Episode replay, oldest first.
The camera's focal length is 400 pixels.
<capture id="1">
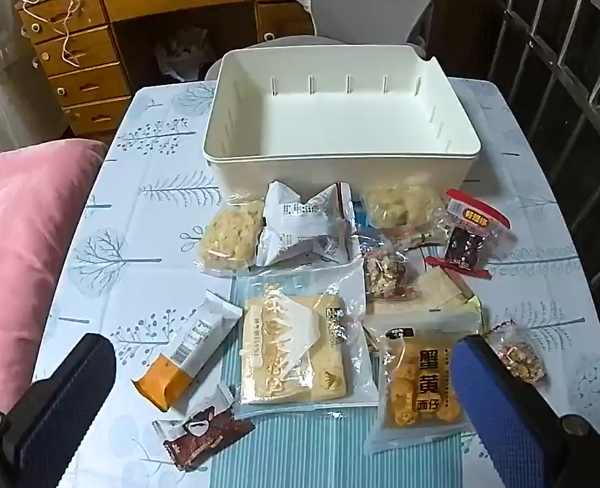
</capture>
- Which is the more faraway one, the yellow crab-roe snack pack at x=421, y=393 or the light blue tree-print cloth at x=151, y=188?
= light blue tree-print cloth
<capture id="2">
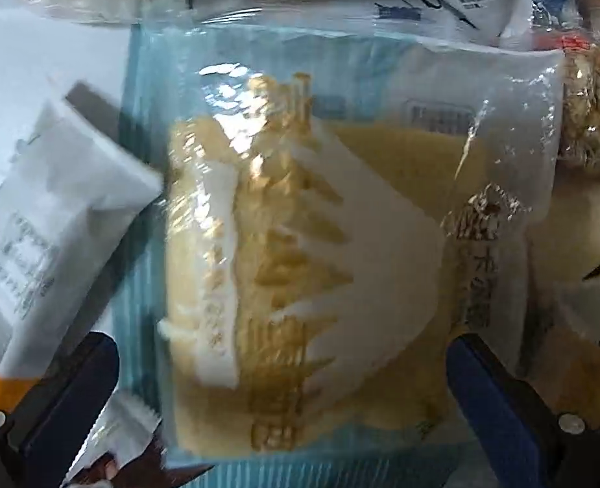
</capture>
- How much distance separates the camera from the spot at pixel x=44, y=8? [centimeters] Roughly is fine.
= 11
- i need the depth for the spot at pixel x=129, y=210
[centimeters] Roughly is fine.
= 12
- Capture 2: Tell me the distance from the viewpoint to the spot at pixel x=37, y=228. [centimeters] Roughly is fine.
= 11
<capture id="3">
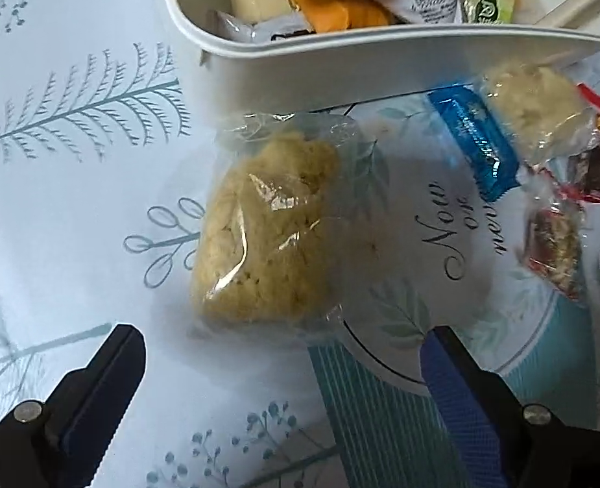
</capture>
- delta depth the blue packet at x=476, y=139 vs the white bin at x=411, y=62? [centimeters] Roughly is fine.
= 6
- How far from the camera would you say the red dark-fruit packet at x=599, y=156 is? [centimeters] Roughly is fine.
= 23
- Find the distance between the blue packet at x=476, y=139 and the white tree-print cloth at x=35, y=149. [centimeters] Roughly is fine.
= 24
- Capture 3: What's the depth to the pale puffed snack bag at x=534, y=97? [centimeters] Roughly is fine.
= 20
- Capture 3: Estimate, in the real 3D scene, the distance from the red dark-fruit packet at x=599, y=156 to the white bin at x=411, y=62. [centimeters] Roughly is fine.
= 20
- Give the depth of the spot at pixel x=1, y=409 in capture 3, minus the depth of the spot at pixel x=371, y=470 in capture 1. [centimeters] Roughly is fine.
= -18
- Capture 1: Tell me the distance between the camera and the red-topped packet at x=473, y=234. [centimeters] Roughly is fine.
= 42
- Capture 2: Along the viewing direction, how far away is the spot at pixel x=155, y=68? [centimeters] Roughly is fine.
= 12
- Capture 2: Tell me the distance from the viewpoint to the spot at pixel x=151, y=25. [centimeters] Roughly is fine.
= 12
